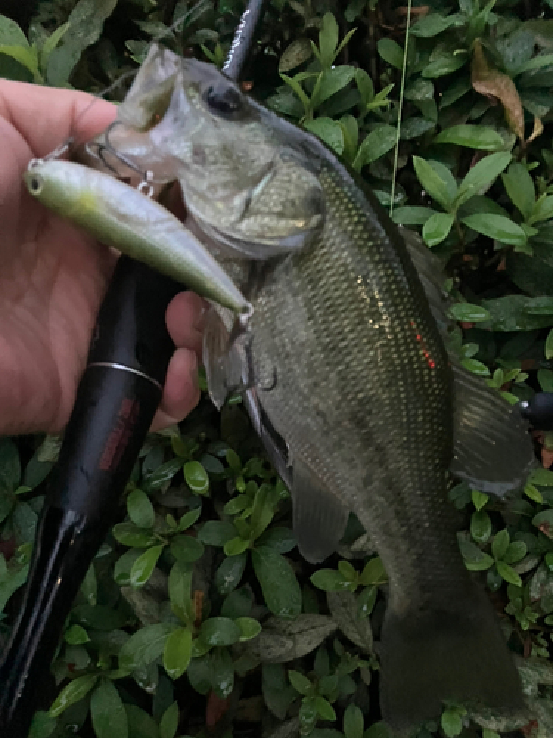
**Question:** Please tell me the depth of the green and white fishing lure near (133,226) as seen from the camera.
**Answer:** 0.27 m.

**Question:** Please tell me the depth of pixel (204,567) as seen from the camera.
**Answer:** 0.41 m.

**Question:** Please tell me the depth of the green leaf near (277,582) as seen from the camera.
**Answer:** 0.39 m.

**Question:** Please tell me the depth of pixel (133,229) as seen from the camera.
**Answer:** 0.27 m.

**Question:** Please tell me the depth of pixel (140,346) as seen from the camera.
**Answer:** 0.32 m.

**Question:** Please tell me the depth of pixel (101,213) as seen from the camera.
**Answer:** 0.27 m.

